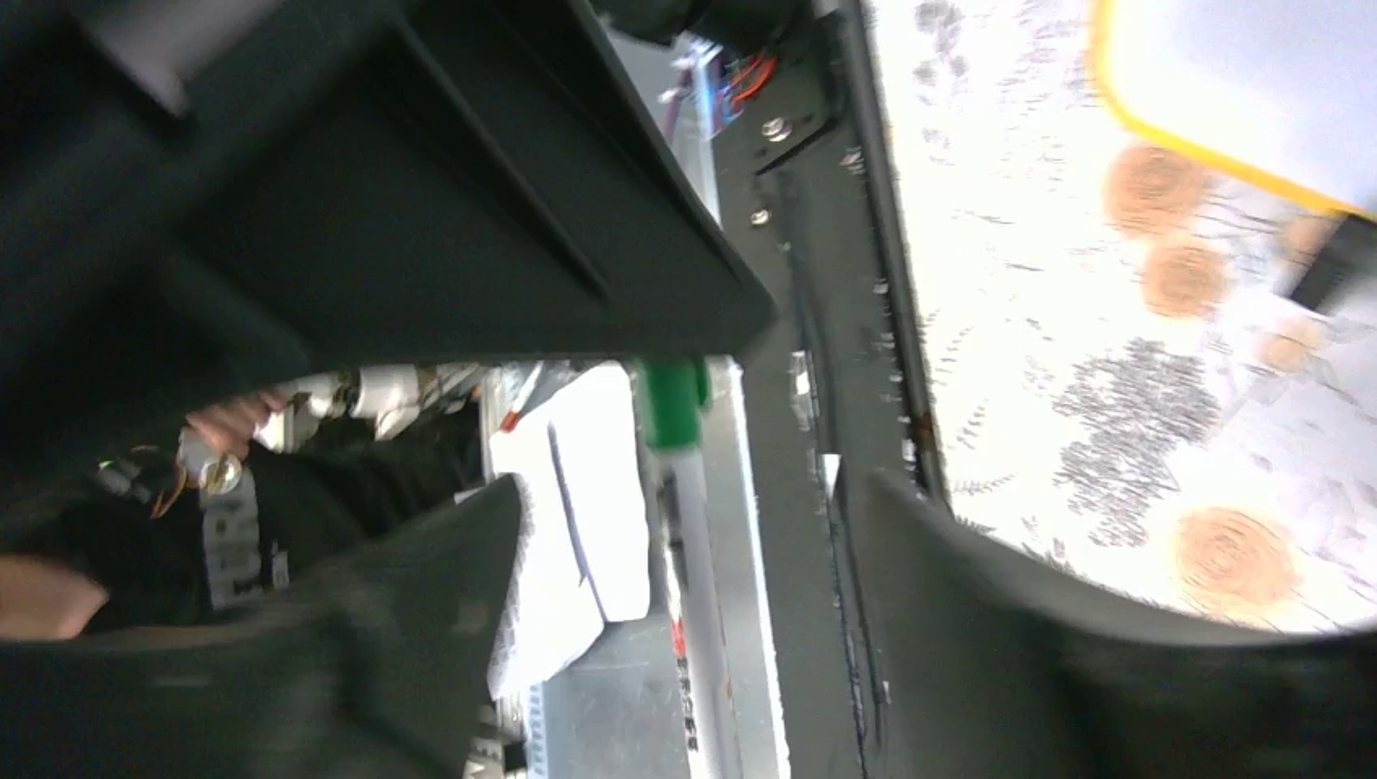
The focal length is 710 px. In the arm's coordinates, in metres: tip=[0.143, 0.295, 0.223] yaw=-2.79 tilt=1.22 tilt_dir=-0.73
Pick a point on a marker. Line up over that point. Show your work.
Marker: at (674, 408)
Going straight down, the gripper lands at: (1123, 472)
Offset right in the image ≈ 0.015 m (as if seen from straight overhead; perspective puts the point's pixel left of the landing spot)
Offset up in the image ≈ 0.015 m
Image right, in the arm's axes = (cos(yaw), sin(yaw)) = (cos(-2.79), sin(-2.79)) = (-0.939, -0.344)
Image up, in the arm's axes = (-sin(yaw), cos(yaw)) = (0.344, -0.939)
Move = offset right · image right + offset up · image up = 0.015 · (-0.939, -0.344) + 0.015 · (0.344, -0.939) = (-0.009, -0.019) m
Goal = tip + move = (0.143, 0.295) + (-0.009, -0.019) = (0.134, 0.276) m
Distance to move = √((-0.009)² + (-0.019)²) = 0.021 m
Lined up before the move (within 0.02 m)? 0.021 ≥ 0.02, so no
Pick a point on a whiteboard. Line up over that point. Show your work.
Whiteboard: at (1236, 73)
Going straight down, the gripper lands at: (1123, 472)
Offset right in the image ≈ 0.050 m
Offset up in the image ≈ 0.143 m
Image right, in the arm's axes = (cos(yaw), sin(yaw)) = (cos(-2.79), sin(-2.79)) = (-0.939, -0.344)
Image up, in the arm's axes = (-sin(yaw), cos(yaw)) = (0.344, -0.939)
Move = offset right · image right + offset up · image up = 0.050 · (-0.939, -0.344) + 0.143 · (0.344, -0.939) = (0.002, -0.151) m
Goal = tip + move = (0.143, 0.295) + (0.002, -0.151) = (0.145, 0.144) m
Distance to move = √(0.002² + (-0.151)²) = 0.151 m
Lined up before the move (within 0.02 m)? 0.151 ≥ 0.02, so no
